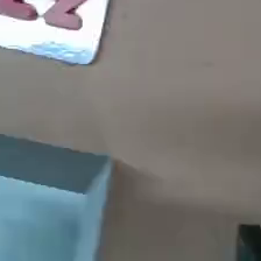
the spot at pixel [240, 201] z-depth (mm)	271
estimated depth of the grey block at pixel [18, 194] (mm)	200
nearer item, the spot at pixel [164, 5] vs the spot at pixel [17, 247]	spot at pixel [17, 247]
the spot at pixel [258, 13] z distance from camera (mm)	254
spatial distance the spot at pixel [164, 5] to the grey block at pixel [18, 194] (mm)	135
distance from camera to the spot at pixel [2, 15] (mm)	263
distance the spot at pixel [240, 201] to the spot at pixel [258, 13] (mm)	110
